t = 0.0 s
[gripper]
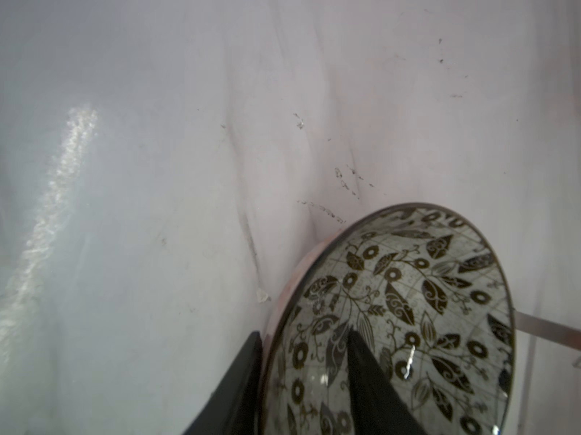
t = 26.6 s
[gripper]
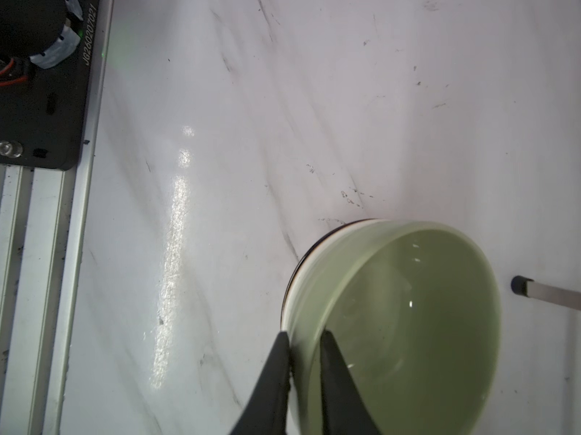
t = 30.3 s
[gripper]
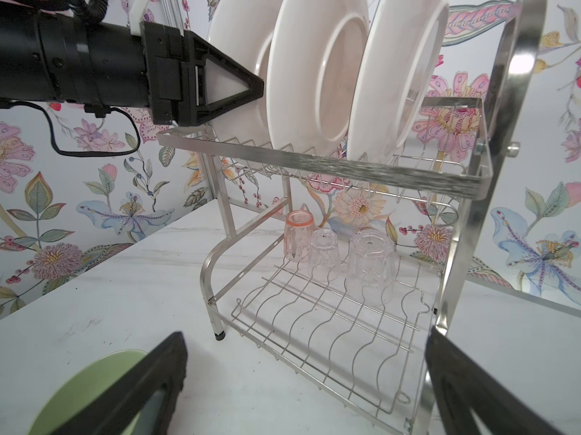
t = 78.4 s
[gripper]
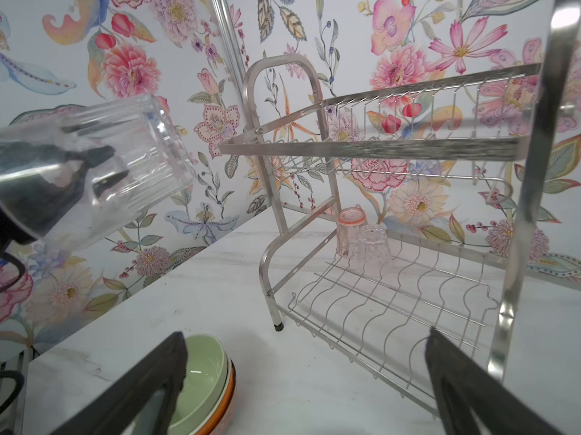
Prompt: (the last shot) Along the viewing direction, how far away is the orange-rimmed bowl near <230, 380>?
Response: Depth: 0.33 metres.

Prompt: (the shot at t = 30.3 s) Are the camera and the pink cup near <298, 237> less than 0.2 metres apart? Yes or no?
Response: No.

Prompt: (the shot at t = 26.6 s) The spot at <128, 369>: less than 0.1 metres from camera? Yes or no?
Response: No.

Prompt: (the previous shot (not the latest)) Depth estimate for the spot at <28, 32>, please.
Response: It's roughly 0.16 metres from the lens.

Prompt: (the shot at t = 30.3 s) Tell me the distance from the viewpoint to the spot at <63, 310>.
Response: 0.53 metres from the camera.

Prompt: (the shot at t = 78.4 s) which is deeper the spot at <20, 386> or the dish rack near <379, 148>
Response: I think the spot at <20, 386>.

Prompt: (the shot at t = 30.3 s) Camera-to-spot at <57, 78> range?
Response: Around 0.17 metres.

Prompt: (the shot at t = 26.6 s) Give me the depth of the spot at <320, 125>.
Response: Depth: 0.20 metres.

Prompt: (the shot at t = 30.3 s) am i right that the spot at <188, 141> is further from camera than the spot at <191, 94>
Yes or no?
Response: Yes.

